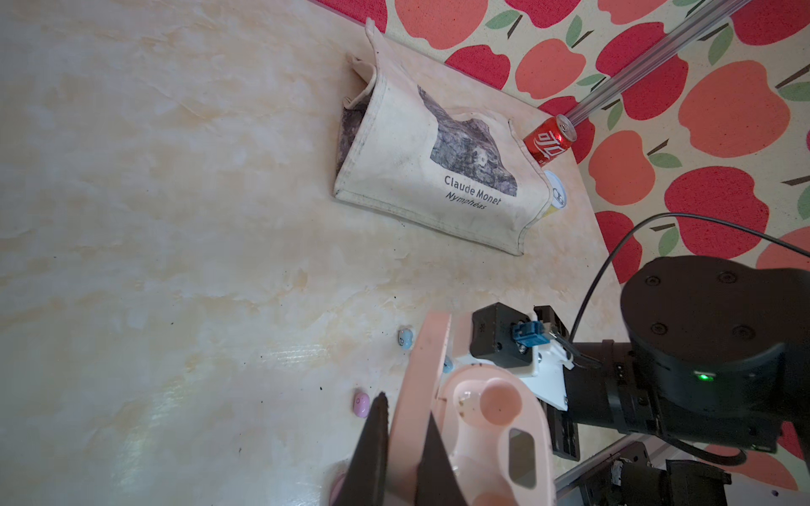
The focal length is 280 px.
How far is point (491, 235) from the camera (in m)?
0.48
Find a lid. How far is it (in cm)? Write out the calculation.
Position in the image: (563, 123)
Edges: (556, 115), (576, 139)
Apparent span = sqrt((576 - 556)^2 + (139 - 115)^2) = 31 px
Physical span: about 5.5 cm
Distance from the camera = focal length * physical span / apparent span = 280 * 5.5 / 31 = 49.7 cm
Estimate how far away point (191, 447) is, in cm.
22.7
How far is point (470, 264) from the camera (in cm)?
44.7
